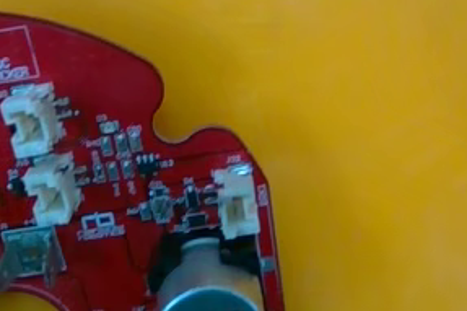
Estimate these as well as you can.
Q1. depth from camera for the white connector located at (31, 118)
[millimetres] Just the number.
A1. 87

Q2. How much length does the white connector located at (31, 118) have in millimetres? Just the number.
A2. 10

